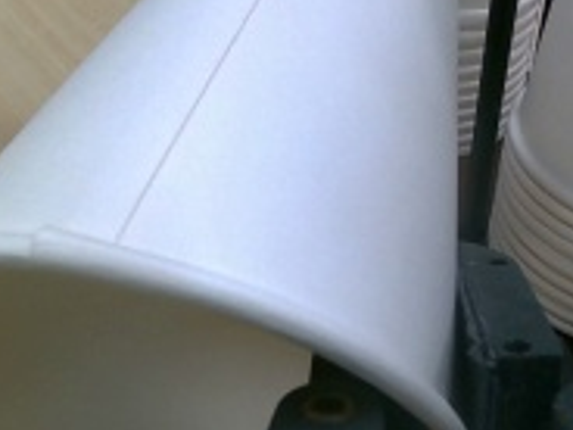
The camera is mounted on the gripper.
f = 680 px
Prompt: As seen in the photo, which lies farther from the camera: the spot at pixel <502, 148> or the spot at pixel <512, 391>?
[A] the spot at pixel <502, 148>
[B] the spot at pixel <512, 391>
Response: A

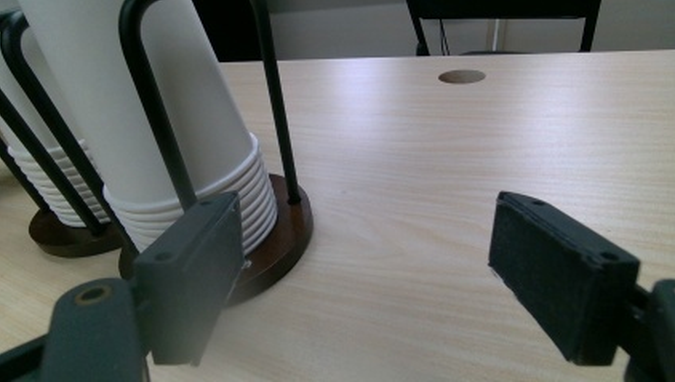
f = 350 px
Prompt: As seen in the photo, which lies farther from the camera: the spot at pixel <379, 21> or the spot at pixel <650, 72>?
[A] the spot at pixel <379, 21>
[B] the spot at pixel <650, 72>
Response: A

